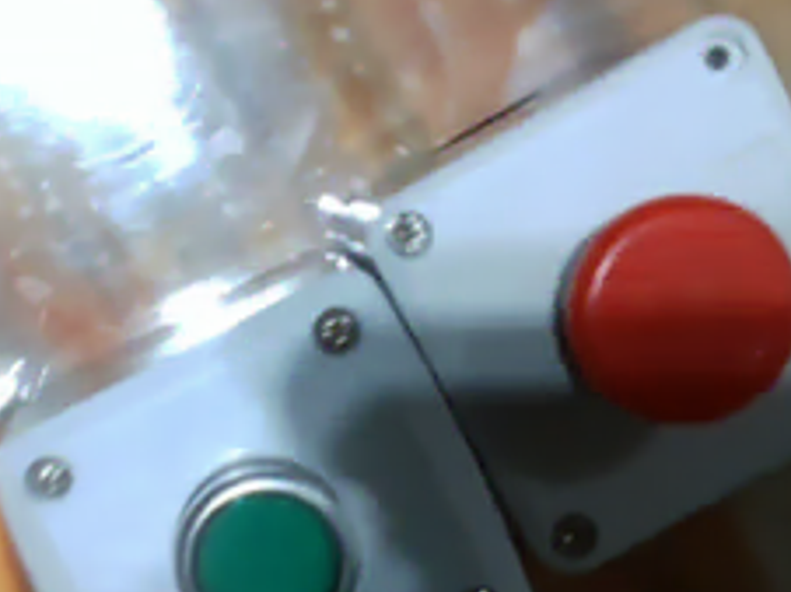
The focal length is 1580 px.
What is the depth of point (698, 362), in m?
0.239
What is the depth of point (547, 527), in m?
0.266
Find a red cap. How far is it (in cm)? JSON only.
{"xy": [680, 313], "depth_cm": 23.8}
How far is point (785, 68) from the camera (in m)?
0.328
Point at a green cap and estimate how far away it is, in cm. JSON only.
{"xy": [267, 544], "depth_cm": 25.0}
